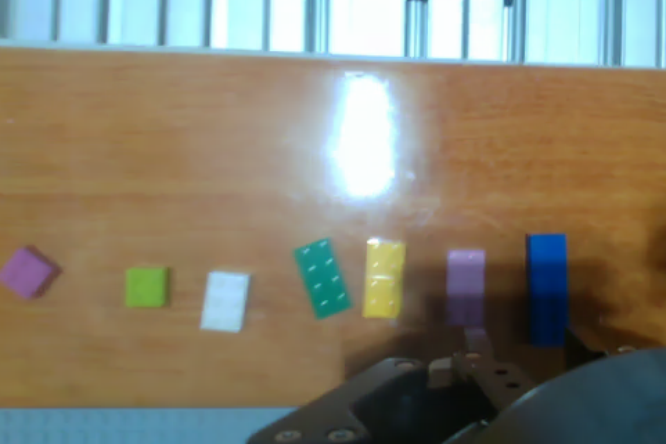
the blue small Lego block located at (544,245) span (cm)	5
